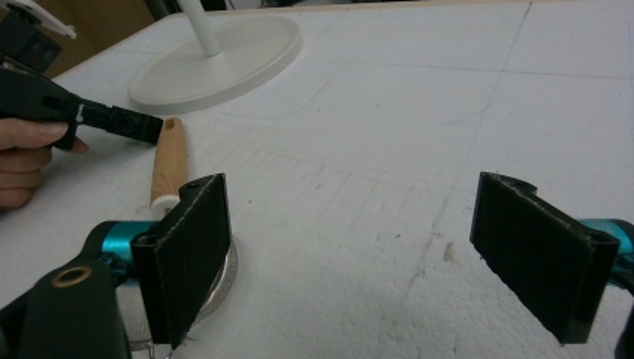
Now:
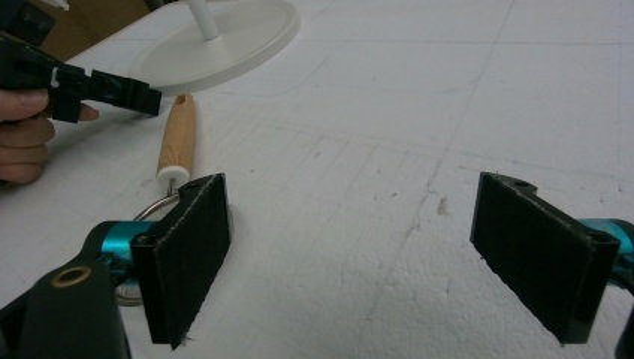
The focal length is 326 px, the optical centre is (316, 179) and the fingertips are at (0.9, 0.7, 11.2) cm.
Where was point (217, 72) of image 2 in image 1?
[218, 91]
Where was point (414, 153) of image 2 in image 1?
[420, 190]
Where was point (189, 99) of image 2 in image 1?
[178, 124]
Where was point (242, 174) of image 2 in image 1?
[240, 204]
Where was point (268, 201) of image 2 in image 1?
[266, 236]
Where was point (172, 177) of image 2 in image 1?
[167, 207]
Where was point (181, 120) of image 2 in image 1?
[172, 146]
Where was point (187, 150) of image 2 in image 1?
[181, 178]
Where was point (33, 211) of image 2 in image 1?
[22, 238]
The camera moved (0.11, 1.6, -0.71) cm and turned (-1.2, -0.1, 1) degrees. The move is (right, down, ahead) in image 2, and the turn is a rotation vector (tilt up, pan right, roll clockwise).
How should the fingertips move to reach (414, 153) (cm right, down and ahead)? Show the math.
Match in image 1: (420, 190)
Lens distortion: small
Without the rotation = (420, 190) rotated by (1.2, 0.1, -1) degrees = (421, 181)
Disparity in y = 181 - 153 = 28 px
Pixels from centre = 181 - 179 = 2 px
Depth = (focal length * move down - pixels from centre * move ahead) / disparity = (326 * 1.6 - 2 * (-0.71)) / 28 = (521.6 - (-1.42)) / 28 = 523.02 / 28 = 18.7 cm
Right of the camera = (x - centre x) * depth / focal length = (414 - 316) * 18.7 / 326 = 5.6 cm
Down from the camera = (y - centre y) * depth / focal length = (153 - 179) * 18.7 / 326 = -1.5 cm
Offset = (right, down, depth) - fingertips = (5.6, -1.5, 18.7) - (0.9, 0.7, 11.2) = (4.7, -2.2, 7.5) cm
Would closing now pinch that exact spot? no
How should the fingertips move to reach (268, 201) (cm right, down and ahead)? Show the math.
Match in image 1: (266, 236)
Lens distortion: small
Without the rotation = (266, 236) rotated by (1.2, 0.1, -1) degrees = (268, 230)
Disparity in y = 230 - 201 = 29 px
Pixels from centre = 230 - 179 = 51 px
Depth = (focal length * move down - pixels from centre * move ahead) / disparity = (326 * 1.6 - 51 * (-0.71)) / 29 = (521.6 - (-36.21)) / 29 = 557.81 / 29 = 19.2 cm
Right of the camera = (x - centre x) * depth / focal length = (268 - 316) * 19.2 / 326 = -2.8 cm
Down from the camera = (y - centre y) * depth / focal length = (201 - 179) * 19.2 / 326 = 1.3 cm
Offset = (right, down, depth) - fingertips = (-2.8, 1.3, 19.2) - (0.9, 0.7, 11.2) = (-3.7, 0.6, 8.0) cm
Would closing now pinch that exact spot? no
